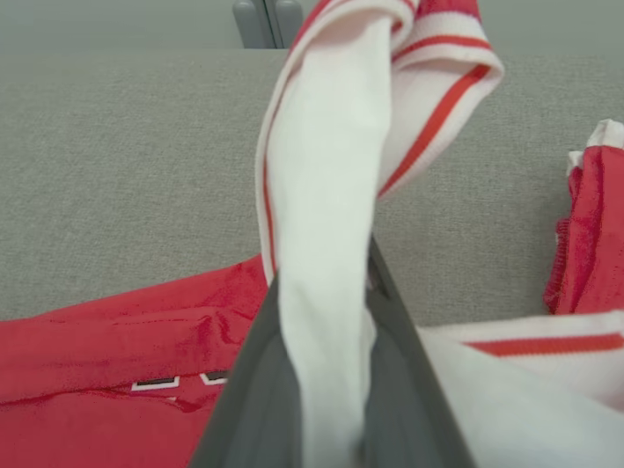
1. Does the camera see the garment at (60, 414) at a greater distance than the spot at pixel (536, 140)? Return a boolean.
False
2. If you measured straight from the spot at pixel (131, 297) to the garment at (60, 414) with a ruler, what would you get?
7.2 cm.
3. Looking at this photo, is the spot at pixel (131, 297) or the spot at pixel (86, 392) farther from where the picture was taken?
The spot at pixel (131, 297).
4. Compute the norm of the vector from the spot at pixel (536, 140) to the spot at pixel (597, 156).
6.8 cm.
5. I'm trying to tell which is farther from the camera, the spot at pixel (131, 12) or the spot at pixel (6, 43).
The spot at pixel (6, 43).
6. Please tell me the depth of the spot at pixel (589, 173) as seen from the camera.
23.5 cm.
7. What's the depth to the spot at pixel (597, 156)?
24.1 cm.
